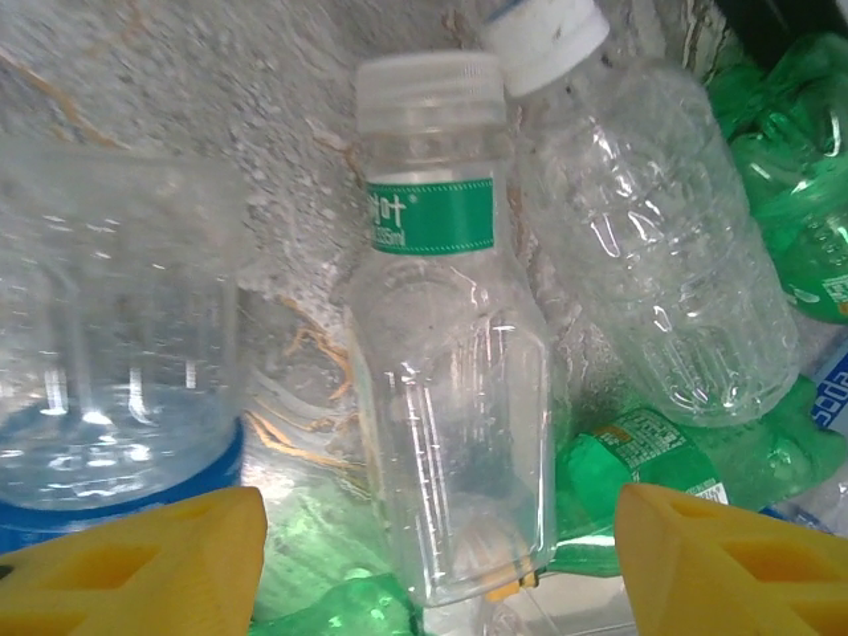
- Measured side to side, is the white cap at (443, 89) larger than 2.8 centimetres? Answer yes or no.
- No.
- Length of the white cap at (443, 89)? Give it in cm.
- I'd say 3.8 centimetres.
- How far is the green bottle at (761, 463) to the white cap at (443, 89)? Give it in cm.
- About 18.6 centimetres, straight-line.
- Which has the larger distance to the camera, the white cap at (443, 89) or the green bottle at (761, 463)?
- That's the green bottle.
